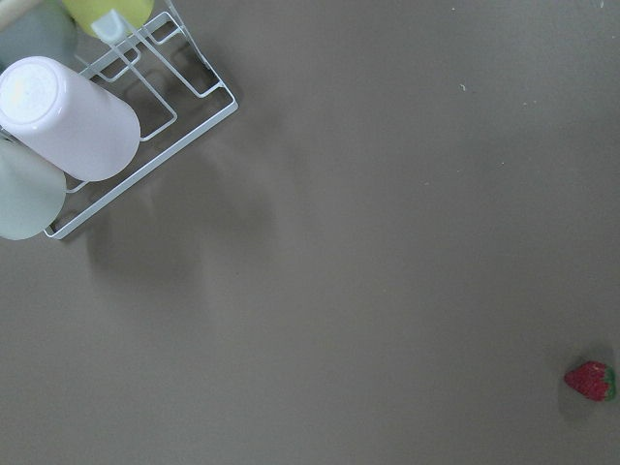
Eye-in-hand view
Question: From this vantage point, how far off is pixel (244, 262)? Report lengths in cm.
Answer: Close to 43 cm.

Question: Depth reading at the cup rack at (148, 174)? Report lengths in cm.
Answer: Maybe 45 cm.

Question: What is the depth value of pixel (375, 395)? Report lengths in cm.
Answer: That's 40 cm.

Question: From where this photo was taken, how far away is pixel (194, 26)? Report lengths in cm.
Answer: Depth: 47 cm.

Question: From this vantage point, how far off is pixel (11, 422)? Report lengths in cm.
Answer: It's roughly 42 cm from the lens.

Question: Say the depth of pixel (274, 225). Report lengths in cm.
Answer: Around 43 cm.

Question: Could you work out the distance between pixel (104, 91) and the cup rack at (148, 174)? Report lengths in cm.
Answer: I get 12 cm.

